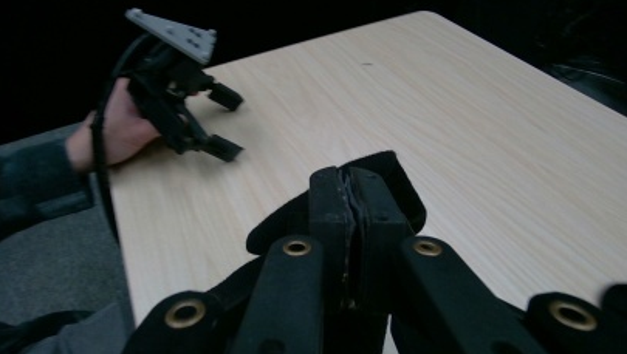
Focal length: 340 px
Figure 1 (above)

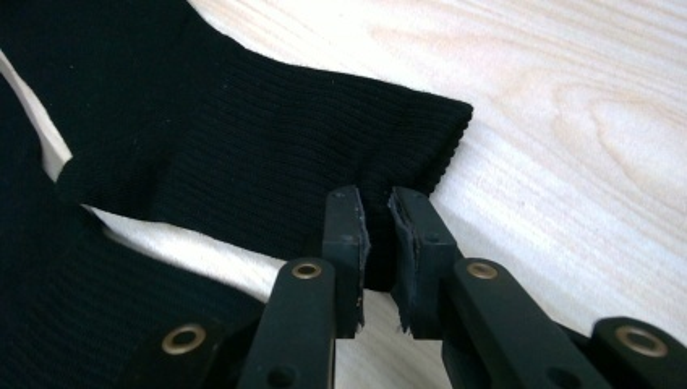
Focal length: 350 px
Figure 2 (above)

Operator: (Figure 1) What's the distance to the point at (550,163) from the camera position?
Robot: 14.7 inches
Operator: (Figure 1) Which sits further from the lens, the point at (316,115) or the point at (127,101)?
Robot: the point at (316,115)
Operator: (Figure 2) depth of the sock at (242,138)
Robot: 4.7 inches
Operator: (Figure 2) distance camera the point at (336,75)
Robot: 4.9 inches
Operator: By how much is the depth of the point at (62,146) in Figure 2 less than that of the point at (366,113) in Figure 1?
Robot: 11.2 inches
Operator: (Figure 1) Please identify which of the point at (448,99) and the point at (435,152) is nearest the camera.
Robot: the point at (435,152)
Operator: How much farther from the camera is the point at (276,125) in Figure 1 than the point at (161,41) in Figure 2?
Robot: 10.5 inches
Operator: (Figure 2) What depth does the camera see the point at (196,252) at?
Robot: 5.0 inches
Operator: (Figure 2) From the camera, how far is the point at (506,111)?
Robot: 5.1 inches
